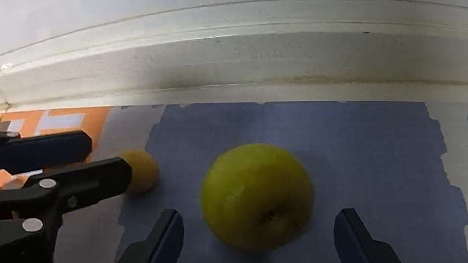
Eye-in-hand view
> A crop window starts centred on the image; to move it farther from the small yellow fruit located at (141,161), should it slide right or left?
right
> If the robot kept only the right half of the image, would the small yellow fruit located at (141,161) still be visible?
no
